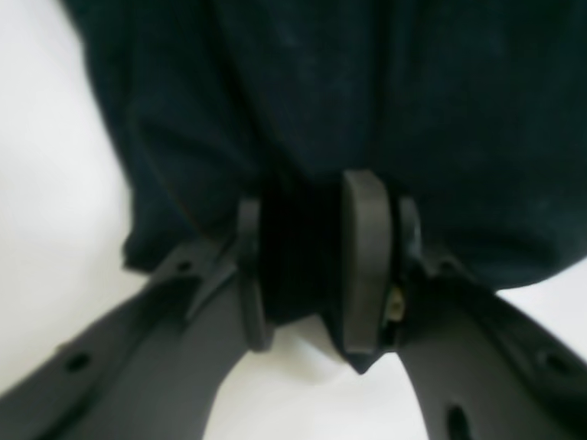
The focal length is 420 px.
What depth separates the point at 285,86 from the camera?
12.0 centimetres

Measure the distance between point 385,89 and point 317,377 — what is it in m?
0.094

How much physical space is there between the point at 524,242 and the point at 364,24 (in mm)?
83

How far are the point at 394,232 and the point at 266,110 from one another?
0.177 feet

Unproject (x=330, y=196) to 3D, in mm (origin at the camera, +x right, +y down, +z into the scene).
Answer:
(10, -6, 114)

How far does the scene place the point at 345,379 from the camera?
0.135m

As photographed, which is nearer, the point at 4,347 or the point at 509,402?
the point at 509,402

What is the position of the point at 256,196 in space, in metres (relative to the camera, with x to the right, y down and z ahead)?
(-0.008, -0.005, 0.096)

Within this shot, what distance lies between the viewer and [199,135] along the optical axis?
4.77 inches

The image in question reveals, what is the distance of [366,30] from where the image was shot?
121 millimetres

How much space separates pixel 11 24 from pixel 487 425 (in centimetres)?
16.8

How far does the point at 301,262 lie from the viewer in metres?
0.116

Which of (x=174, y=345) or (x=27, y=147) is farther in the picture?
(x=27, y=147)

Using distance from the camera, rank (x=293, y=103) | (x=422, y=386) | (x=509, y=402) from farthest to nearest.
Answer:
(x=293, y=103) > (x=422, y=386) > (x=509, y=402)

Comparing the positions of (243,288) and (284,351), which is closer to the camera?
(243,288)

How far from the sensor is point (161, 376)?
0.226 feet

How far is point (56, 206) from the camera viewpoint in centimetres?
13.6

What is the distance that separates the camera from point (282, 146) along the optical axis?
0.394 feet

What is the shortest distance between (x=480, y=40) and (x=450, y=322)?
0.313 ft

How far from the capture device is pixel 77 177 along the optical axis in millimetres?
136

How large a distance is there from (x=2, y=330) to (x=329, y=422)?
0.351ft

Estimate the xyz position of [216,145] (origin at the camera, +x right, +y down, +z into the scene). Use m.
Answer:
(-0.022, -0.021, 0.121)

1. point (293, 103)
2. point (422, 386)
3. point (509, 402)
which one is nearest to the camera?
point (509, 402)
